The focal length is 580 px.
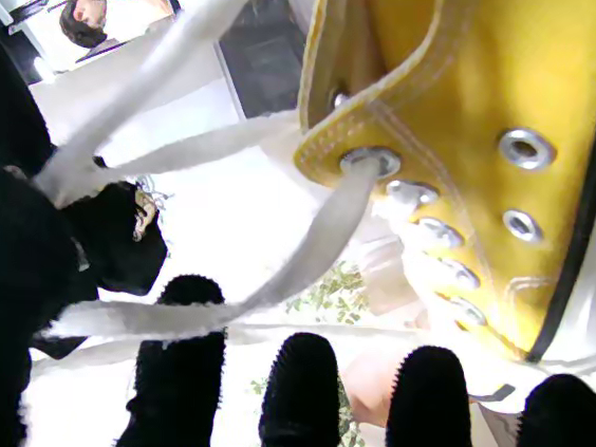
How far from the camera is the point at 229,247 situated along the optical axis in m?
0.651

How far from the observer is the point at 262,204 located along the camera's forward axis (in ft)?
2.213

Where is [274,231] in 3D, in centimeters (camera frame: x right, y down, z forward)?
(-2.8, 1.1, 65.1)

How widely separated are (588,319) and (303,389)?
0.063 metres

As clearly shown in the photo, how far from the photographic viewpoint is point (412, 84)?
9.4 centimetres

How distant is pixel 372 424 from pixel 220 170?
1.177 feet

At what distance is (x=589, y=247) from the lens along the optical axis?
109 mm

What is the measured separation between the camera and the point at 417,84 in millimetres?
94

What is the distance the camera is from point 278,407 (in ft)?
0.406

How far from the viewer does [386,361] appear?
534 mm

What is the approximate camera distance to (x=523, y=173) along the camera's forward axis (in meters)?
0.100

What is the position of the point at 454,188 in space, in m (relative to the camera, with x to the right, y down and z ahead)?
(0.029, -0.006, 0.111)

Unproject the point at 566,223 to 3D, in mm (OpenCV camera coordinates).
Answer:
(47, 0, 105)

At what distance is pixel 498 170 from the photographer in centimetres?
10.3
